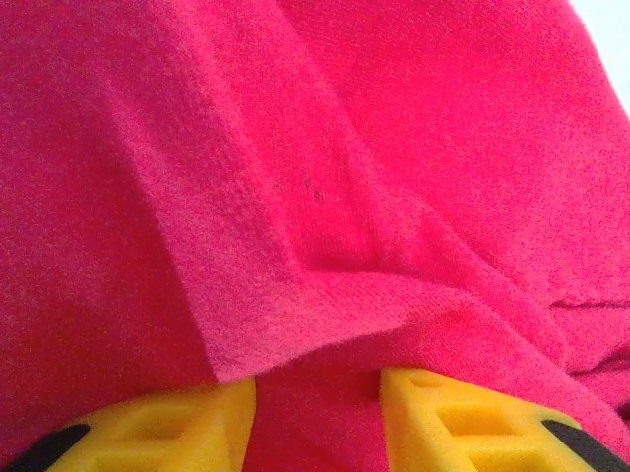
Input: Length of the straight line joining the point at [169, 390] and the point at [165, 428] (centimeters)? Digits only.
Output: 0.7
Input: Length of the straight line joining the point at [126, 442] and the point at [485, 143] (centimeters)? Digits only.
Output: 10.4
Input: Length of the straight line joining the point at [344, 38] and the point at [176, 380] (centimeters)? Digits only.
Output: 8.0
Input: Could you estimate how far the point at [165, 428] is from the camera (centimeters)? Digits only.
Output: 7.0
